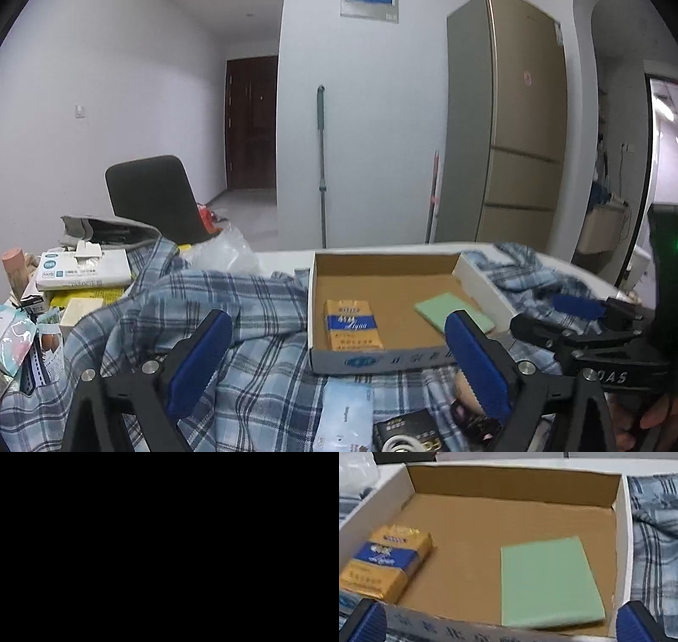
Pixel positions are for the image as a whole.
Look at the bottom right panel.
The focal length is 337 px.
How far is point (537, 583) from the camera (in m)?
0.246
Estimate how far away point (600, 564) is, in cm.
26.2
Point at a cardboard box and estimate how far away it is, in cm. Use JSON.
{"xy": [625, 530], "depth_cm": 24.0}
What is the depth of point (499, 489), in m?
0.350
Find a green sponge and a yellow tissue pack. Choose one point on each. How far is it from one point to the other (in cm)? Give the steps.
Green sponge: at (550, 582), depth ≈ 24.4 cm
Yellow tissue pack: at (385, 563), depth ≈ 26.5 cm
Gap across the image ≈ 13.3 cm
Depth gap = 26.5 - 24.4 = 2.1 cm
Straight-line distance = sqrt(gap across the image^2 + depth gap^2) = sqrt(13.3^2 + 2.1^2) = 13.5 cm
